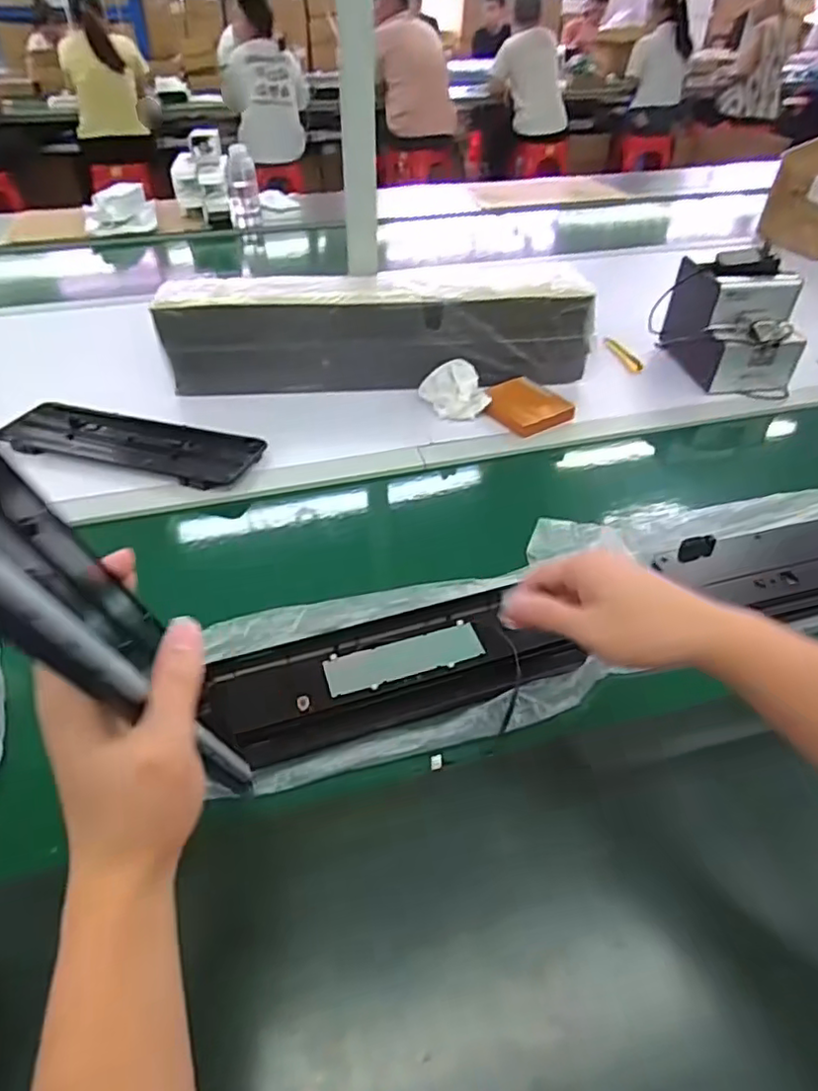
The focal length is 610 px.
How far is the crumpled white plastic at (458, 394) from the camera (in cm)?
86.8
